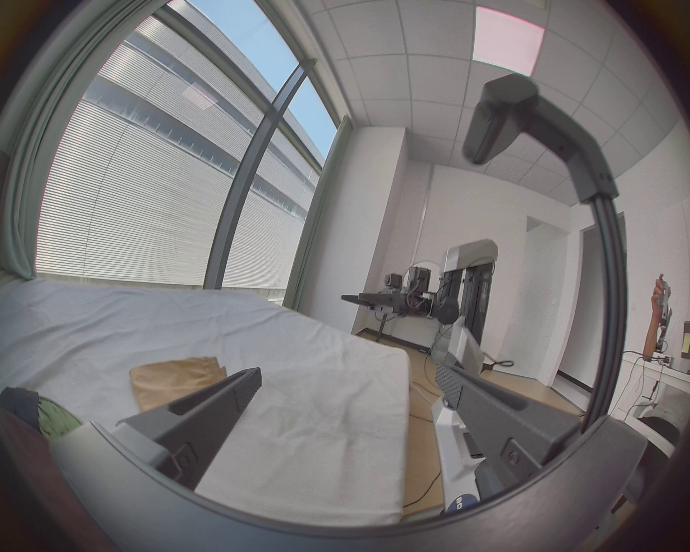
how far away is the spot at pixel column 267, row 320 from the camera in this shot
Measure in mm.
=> 1044 millimeters
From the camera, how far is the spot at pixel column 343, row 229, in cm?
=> 224.1 centimeters
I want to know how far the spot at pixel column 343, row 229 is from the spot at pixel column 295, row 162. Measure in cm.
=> 95.0 centimeters
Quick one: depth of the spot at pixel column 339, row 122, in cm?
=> 226.9 centimeters
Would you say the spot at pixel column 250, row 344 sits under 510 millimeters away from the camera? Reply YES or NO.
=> NO
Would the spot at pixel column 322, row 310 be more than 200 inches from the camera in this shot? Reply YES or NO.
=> NO
